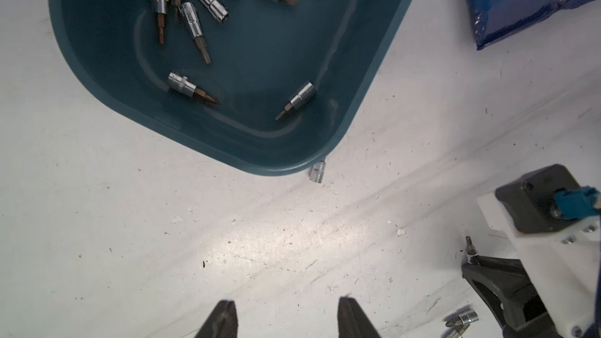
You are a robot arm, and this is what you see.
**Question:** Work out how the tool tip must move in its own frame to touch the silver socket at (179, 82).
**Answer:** left by 0.069 m, up by 0.052 m, forward by 0.128 m

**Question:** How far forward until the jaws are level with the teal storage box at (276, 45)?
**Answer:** about 0.150 m

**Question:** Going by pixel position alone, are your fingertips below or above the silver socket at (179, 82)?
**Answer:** below

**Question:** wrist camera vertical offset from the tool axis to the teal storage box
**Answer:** up by 0.073 m

